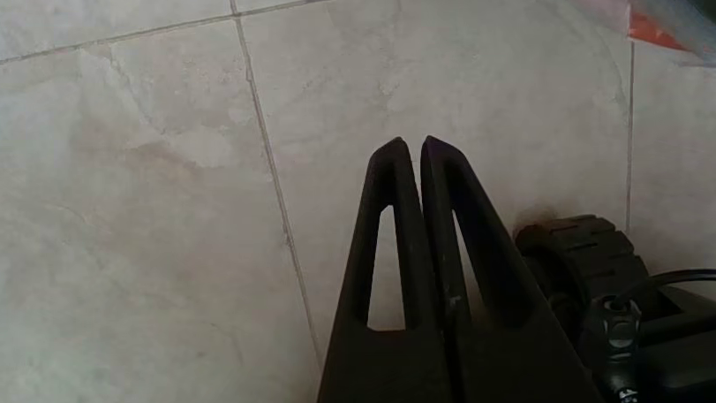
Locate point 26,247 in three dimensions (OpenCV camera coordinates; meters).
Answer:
(-0.248, 0.034, 0.431)

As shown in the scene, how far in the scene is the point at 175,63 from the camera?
398 mm

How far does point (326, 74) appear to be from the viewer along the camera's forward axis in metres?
0.420

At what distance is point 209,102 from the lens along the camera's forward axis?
414 mm

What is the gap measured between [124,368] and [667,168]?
0.509 meters

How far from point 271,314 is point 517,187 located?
23.7cm

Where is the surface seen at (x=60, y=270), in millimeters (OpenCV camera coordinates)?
(-228, 53, 444)

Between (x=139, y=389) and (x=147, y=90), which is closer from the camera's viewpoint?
(x=147, y=90)

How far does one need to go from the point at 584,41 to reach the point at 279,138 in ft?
0.828

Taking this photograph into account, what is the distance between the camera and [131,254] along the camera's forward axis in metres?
0.450

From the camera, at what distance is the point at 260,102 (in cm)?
42.0

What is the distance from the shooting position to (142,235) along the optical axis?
44.6 cm

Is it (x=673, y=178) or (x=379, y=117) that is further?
(x=673, y=178)

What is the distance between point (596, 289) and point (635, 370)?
0.113 m

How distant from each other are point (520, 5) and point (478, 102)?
78mm

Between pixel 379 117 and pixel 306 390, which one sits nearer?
pixel 379 117

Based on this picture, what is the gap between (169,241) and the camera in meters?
0.452

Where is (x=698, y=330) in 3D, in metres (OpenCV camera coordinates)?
(0.191, 0.072, 0.321)

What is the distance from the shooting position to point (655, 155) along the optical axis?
0.508m

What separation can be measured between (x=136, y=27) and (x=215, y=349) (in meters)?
0.271

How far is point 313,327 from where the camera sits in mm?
512
